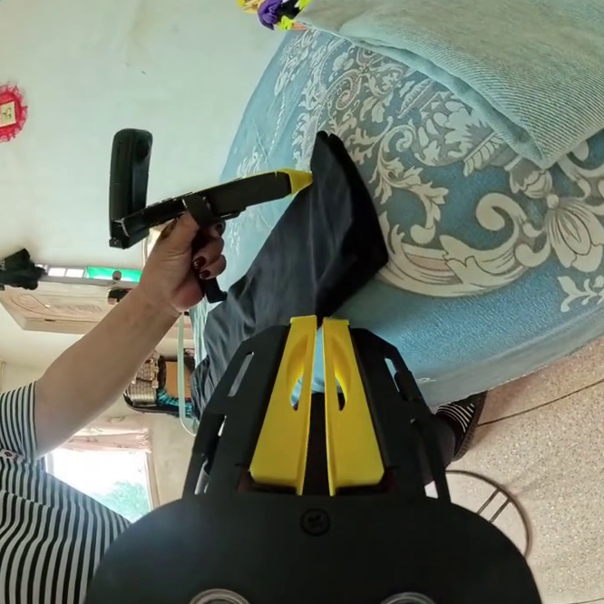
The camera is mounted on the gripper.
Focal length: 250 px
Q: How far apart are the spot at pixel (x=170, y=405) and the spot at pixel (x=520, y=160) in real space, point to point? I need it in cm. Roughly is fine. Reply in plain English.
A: Measured in 3D, the distance from the spot at pixel (x=170, y=405) to the spot at pixel (x=520, y=160) is 283 centimeters.
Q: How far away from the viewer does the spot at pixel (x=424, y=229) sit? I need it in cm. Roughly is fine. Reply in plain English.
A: Relative to the camera, the spot at pixel (x=424, y=229) sits at a depth of 13 centimeters.
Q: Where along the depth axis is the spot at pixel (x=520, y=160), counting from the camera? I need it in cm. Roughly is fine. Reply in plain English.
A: The spot at pixel (x=520, y=160) is at a depth of 8 centimeters.
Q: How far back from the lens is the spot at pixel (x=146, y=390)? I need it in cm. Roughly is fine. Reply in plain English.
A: The spot at pixel (x=146, y=390) sits 207 centimeters from the camera.
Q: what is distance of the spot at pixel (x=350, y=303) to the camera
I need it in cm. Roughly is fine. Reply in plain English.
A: Seen from the camera, the spot at pixel (x=350, y=303) lies at a depth of 18 centimeters.
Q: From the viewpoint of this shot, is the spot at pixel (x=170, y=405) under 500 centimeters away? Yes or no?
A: Yes
